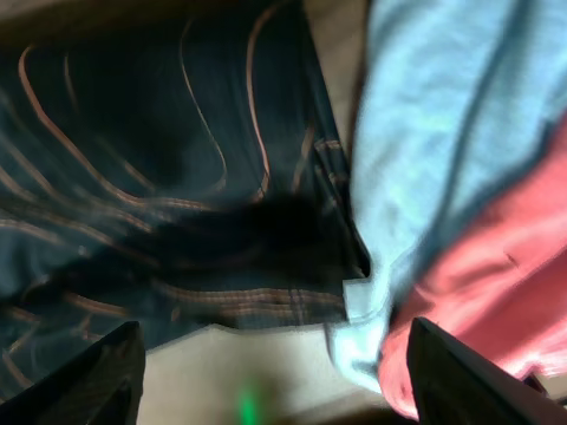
Going 0.034 m along the direction the fingers point: short of the patterned cloth at [123, 169] still?
Yes.

Going 0.1 m along the direction the fingers point: short of the red garment at [538, 289] still?
No.

Going 0.042 m along the direction the fingers point: short of the pale blue-grey garment at [484, 65] still?
Yes.

How far to the side of the end effector does the red garment at [538, 289] lie (metres)?
Right: 0.127 m.

